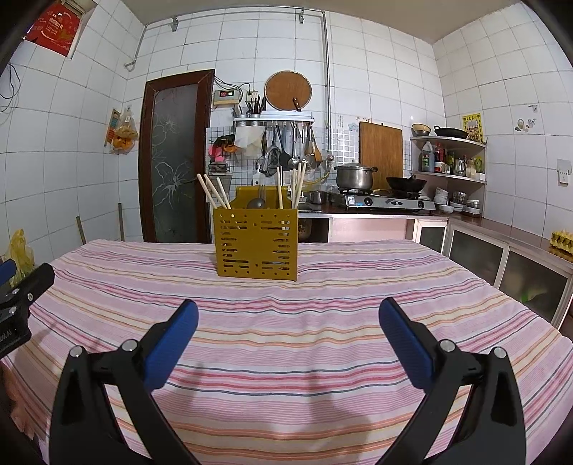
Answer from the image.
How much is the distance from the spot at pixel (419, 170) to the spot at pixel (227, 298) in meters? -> 1.98m
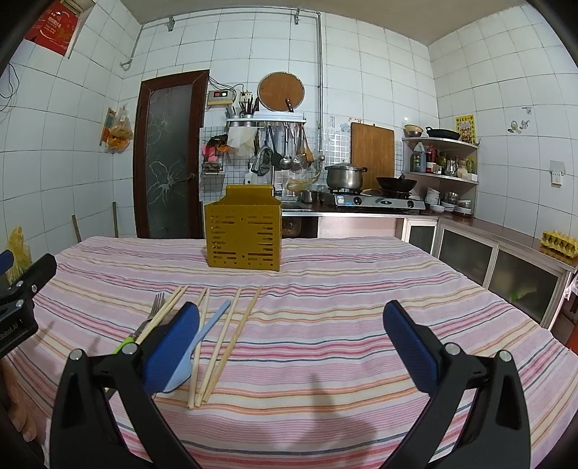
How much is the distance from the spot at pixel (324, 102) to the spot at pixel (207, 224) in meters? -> 1.63m
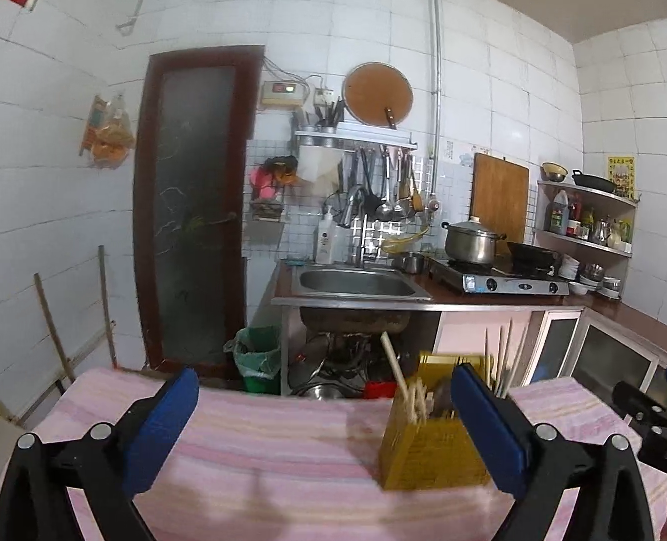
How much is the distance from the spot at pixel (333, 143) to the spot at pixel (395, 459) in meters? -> 1.34m
